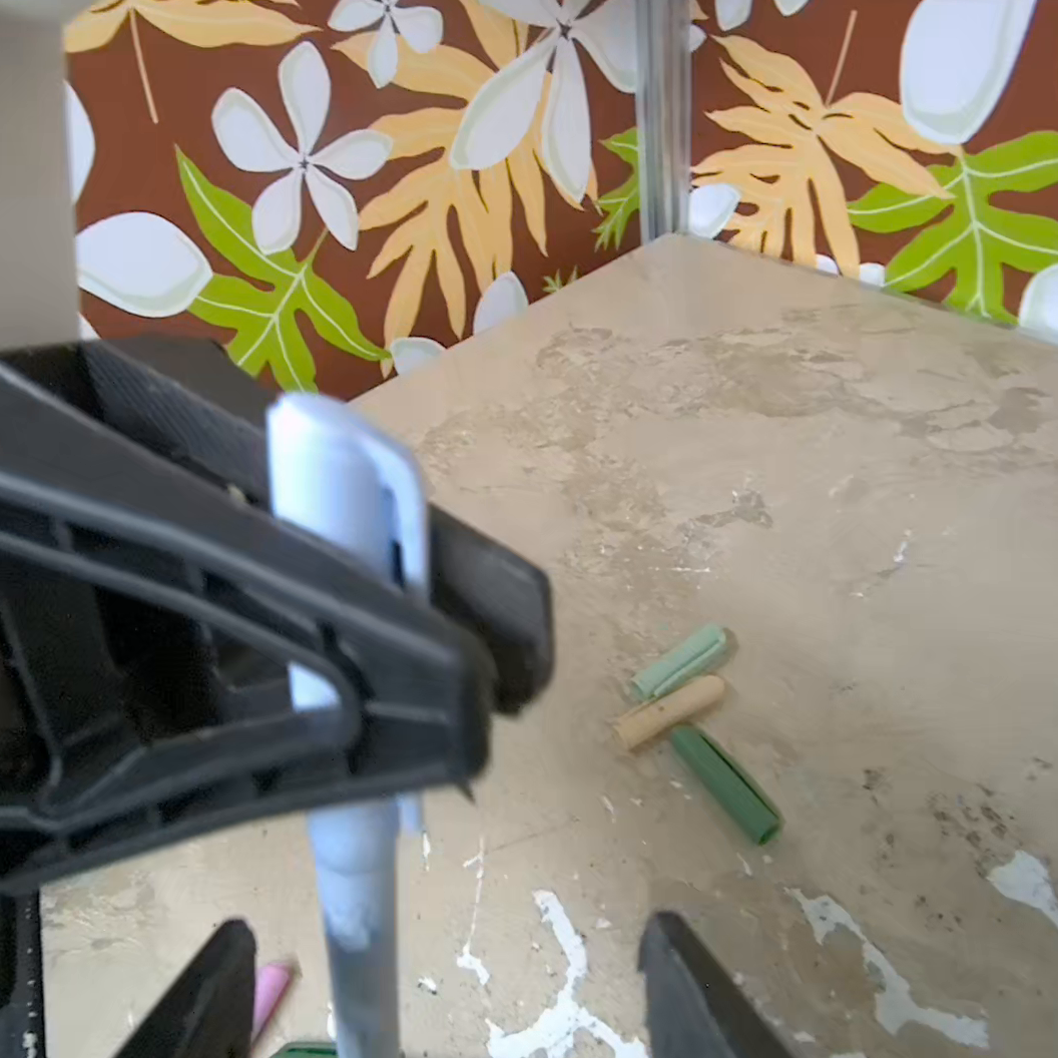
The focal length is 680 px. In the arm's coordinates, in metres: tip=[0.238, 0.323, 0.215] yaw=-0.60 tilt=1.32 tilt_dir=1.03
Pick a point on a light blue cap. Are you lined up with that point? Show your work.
Light blue cap: pixel (330, 495)
Spot straight below the gripper: (434, 957)
Gap right in the picture ≈ 0.002 m
Gap up in the picture ≈ 0.023 m
Picture right, in the arm's axes = (cos(yaw), sin(yaw)) = (cos(-0.60), sin(-0.60)) = (0.825, -0.565)
Picture up, in the arm's axes = (-sin(yaw), cos(yaw)) = (0.565, 0.825)
Move = gap right × picture right + gap up × picture up = 0.002 × (0.825, -0.565) + 0.023 × (0.565, 0.825) = (0.015, 0.018) m
New position = tip + move = (0.238, 0.323) + (0.015, 0.018) = (0.253, 0.341) m
Length of the move = √(0.015² + 0.018²) = 0.023 m
Lined up (within 0.02 m)? 0.023 ≥ 0.02, so no
